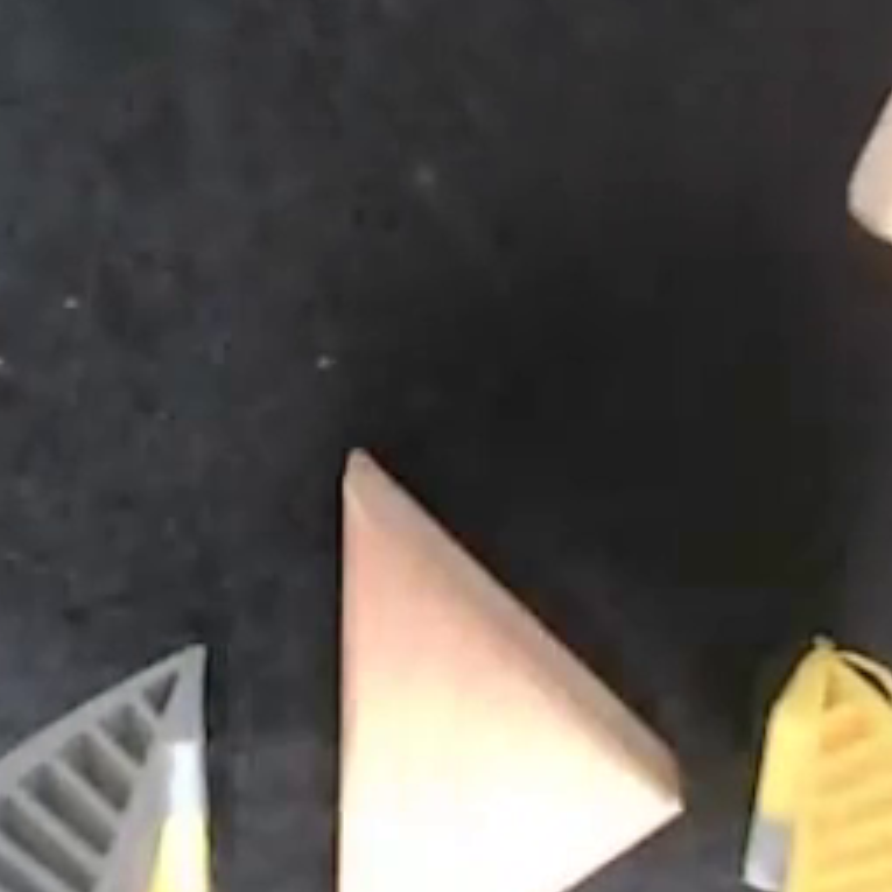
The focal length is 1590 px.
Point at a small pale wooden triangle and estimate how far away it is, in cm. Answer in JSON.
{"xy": [501, 774], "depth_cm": 11.7}
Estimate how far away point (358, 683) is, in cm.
11.5
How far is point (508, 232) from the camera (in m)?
0.10
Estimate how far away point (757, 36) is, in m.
0.10
